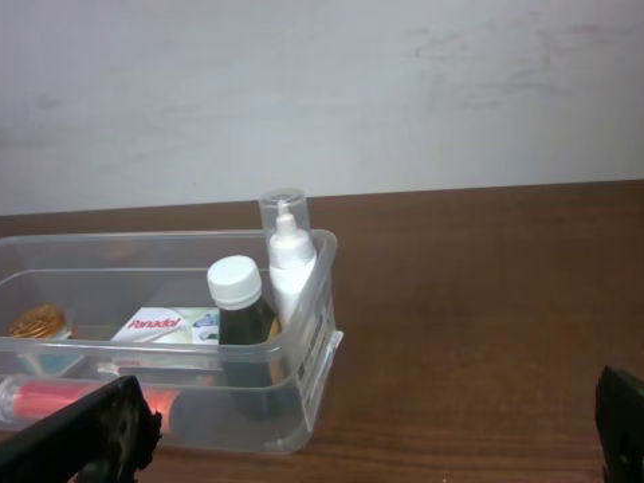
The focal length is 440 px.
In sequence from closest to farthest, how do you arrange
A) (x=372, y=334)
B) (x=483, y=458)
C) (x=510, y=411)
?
1. (x=483, y=458)
2. (x=510, y=411)
3. (x=372, y=334)

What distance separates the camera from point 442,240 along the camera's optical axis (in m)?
0.482

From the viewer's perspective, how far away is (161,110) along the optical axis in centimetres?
64.7

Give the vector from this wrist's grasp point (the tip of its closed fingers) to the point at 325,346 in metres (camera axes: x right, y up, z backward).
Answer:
(-0.003, -0.045, -0.236)

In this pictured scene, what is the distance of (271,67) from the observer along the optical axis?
1.924 ft

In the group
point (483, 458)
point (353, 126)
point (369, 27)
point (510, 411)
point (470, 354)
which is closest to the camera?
point (483, 458)

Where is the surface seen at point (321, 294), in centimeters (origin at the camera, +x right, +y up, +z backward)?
(0.0, -3.6, -29.5)

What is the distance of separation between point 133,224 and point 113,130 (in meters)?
0.151

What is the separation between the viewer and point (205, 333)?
0.358 m

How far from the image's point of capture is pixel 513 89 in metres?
0.533

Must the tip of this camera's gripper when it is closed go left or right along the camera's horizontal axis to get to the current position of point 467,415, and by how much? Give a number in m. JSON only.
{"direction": "right", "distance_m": 0.090}

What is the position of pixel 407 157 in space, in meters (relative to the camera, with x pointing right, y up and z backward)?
(0.121, 0.118, -0.605)

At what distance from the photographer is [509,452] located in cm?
25.5

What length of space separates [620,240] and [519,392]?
0.248 meters

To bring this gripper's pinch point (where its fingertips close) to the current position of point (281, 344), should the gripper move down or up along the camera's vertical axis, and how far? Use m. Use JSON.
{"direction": "down", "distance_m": 0.021}

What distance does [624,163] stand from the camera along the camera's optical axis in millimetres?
545

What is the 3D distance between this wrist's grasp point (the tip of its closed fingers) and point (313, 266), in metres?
0.200

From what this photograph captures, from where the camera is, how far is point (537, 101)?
1.752 feet

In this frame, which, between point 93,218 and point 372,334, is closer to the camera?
point 372,334

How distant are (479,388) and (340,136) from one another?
40.9 cm

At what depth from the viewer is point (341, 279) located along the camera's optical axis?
44.2 cm

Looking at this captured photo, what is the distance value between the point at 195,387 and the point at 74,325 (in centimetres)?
24.1

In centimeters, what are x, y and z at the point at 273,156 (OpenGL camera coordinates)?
(-7.0, 12.5, -64.6)

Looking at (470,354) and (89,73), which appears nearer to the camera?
(470,354)

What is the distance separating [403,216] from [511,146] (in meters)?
0.182

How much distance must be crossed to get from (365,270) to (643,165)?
16.19 inches

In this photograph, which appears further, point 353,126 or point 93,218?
point 93,218
